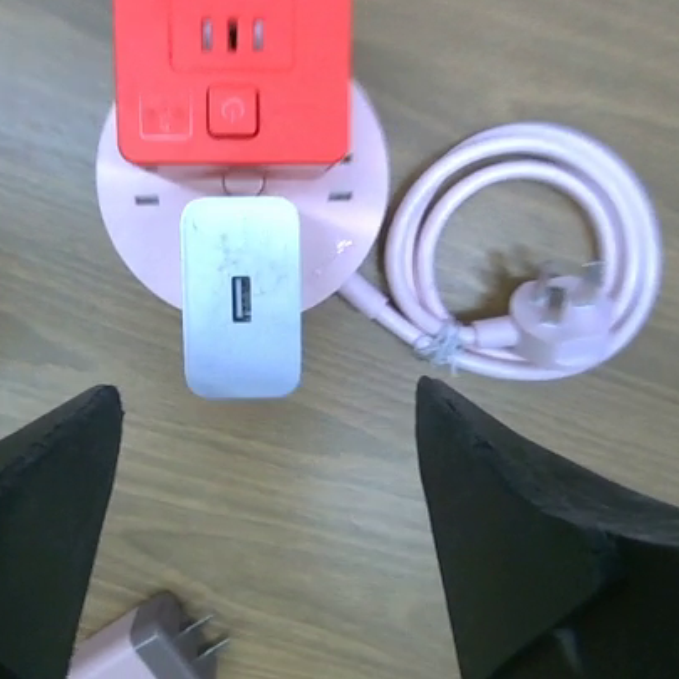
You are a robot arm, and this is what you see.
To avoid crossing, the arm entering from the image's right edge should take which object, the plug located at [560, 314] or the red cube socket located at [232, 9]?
the plug
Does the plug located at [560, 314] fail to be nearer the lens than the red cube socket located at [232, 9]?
yes
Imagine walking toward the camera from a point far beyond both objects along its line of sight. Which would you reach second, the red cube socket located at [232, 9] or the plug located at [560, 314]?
the red cube socket
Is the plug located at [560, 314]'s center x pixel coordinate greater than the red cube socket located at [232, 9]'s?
yes
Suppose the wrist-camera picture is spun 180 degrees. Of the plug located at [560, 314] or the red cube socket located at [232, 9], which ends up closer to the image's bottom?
the red cube socket
